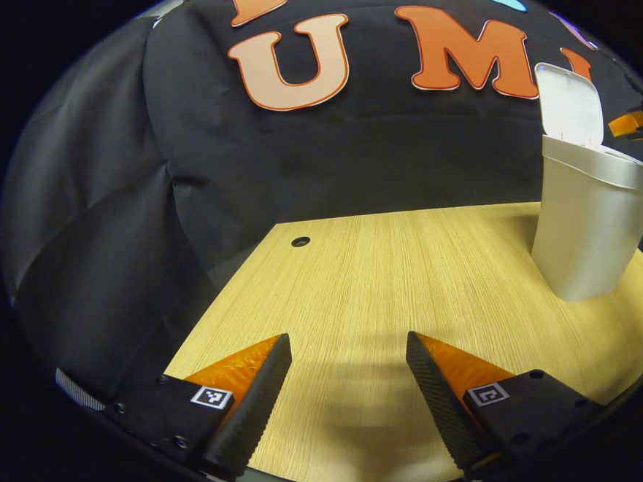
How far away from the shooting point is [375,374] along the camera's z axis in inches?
8.60

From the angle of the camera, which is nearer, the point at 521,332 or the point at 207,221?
the point at 521,332

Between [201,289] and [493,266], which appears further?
[201,289]

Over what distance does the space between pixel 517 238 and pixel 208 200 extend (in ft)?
2.606

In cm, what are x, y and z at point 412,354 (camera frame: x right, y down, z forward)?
(5.6, 8.2, 12.4)

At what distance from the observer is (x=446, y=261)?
0.361 m

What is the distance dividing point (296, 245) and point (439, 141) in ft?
1.400

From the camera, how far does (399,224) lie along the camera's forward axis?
514 mm

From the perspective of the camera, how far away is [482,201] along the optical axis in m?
0.496

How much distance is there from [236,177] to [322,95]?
0.330m

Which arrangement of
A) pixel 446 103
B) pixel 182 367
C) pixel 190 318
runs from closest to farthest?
1. pixel 182 367
2. pixel 446 103
3. pixel 190 318

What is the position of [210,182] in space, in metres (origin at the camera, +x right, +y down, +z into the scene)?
(-0.327, -0.190, 0.608)

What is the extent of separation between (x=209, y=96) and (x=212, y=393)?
66.5 centimetres

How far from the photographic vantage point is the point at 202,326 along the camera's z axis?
13.84 inches

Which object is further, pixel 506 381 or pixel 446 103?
pixel 446 103

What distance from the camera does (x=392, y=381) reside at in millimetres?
203

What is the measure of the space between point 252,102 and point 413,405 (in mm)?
685

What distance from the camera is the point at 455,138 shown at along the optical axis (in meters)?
0.417

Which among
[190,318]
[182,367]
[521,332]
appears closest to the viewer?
[521,332]

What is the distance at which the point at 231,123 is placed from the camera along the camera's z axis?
490 mm

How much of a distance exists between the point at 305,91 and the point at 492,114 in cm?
43.5

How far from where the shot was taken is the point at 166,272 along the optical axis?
1.843ft

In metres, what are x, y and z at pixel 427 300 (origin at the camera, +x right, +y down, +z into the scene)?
(0.149, 0.097, 0.298)
